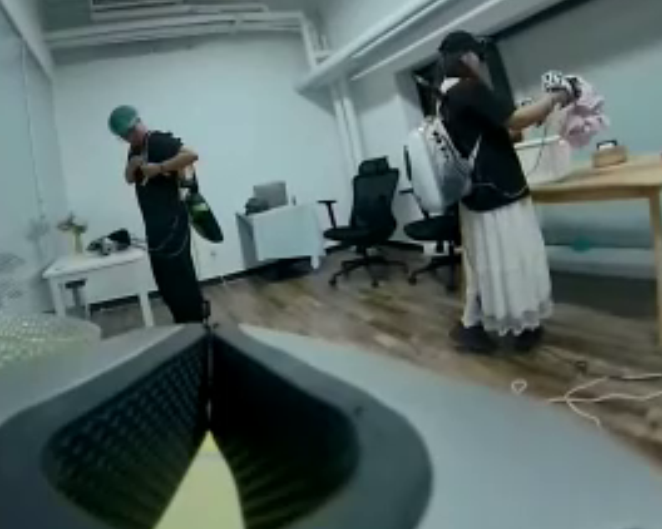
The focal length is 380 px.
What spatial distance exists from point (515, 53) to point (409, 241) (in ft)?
6.026

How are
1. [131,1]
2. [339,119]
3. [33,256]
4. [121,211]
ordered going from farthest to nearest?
1. [339,119]
2. [121,211]
3. [131,1]
4. [33,256]

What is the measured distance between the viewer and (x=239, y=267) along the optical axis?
363.4cm

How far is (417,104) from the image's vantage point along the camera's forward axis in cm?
328.1

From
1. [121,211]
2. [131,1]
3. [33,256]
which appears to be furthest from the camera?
[121,211]

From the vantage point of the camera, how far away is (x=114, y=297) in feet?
10.252

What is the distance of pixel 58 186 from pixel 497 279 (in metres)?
2.986

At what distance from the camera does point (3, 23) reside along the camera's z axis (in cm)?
123.0

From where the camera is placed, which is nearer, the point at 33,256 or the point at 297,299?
the point at 33,256

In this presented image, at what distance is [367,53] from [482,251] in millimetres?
2101

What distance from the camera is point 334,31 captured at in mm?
3284

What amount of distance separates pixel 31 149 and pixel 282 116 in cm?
240.1

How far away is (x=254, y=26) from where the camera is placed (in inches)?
119.94

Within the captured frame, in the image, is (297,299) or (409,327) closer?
(409,327)

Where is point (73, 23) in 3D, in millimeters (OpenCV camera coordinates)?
(-2219, -2048, 2342)

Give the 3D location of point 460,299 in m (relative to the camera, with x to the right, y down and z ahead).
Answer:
(0.814, 0.239, 2.565)

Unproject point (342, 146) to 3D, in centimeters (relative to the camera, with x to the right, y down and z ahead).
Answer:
(15.1, -119.2, 387.7)

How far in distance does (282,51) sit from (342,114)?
0.905 m

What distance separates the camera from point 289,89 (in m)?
3.538

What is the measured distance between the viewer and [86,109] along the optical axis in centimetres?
266.4

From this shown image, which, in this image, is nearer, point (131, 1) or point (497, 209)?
point (497, 209)

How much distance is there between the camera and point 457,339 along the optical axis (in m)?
2.069

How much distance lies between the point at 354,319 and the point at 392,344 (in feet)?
1.407
